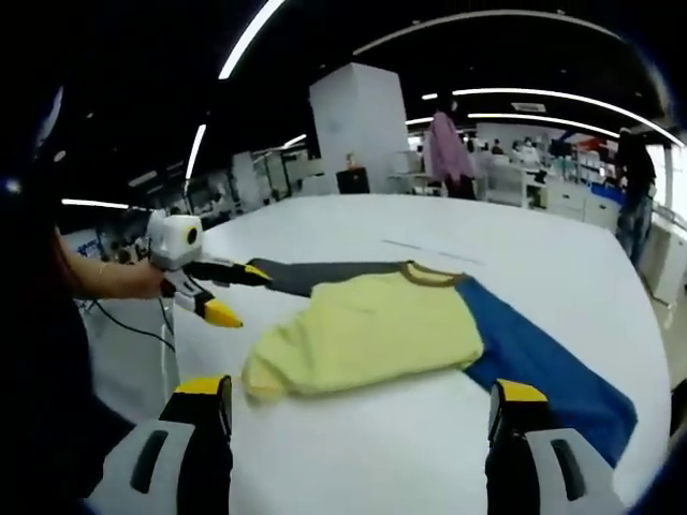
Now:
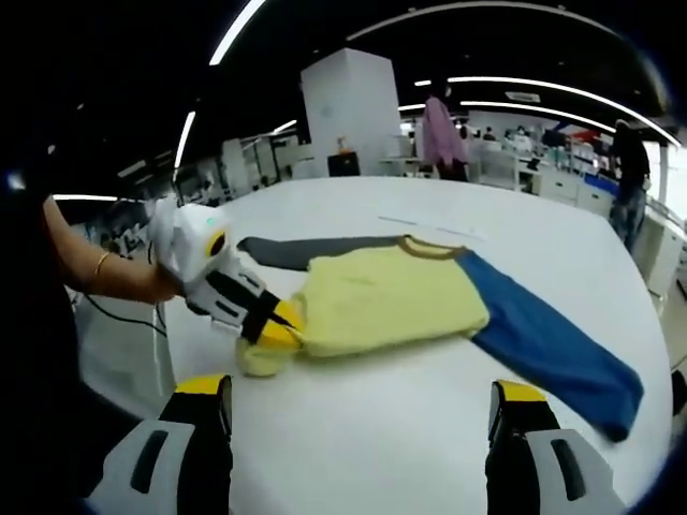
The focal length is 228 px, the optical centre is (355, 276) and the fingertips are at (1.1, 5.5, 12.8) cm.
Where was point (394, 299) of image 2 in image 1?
[391, 330]
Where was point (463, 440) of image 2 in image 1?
[458, 458]
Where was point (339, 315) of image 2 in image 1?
[338, 346]
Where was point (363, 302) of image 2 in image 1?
[362, 332]
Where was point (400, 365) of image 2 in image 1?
[395, 397]
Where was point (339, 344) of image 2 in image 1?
[337, 376]
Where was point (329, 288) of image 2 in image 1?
[329, 316]
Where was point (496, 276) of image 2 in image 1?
[495, 304]
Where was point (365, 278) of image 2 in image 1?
[365, 307]
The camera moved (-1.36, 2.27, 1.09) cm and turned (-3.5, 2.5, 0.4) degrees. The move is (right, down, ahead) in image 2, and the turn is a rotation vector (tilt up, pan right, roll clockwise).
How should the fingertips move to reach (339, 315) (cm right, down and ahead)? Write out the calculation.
Match in image 1: (338, 346)
Lens distortion: too large to triangulate
Depth ≈ 25.2 cm
Right of the camera = (x − centre x) × depth / focal length = (339 − 355) × 25.2 / 228 = -1.8 cm
Down from the camera = (y − centre y) × depth / focal length = (315 − 276) × 25.2 / 228 = 4.3 cm
From the fingertips = (right, down, depth) − fingertips = (-1.8, 4.3, 25.2) − (1.1, 5.5, 12.8) = (-2.9, -1.2, 12.4) cm
Would closing now pinch that exact spot? no
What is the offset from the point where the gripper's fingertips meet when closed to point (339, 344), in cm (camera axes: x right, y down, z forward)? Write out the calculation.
Match in image 1: (337, 376)
Lens distortion: too large to triangulate
Depth ≈ 21.9 cm
Right of the camera ≈ -1.5 cm
Down from the camera ≈ 6.8 cm
From the fingertips = (right, down, depth) − fingertips = (-1.5, 6.8, 21.9) − (1.1, 5.5, 12.8) = (-2.6, 1.3, 9.1) cm
Would closing now pinch that exact spot? no
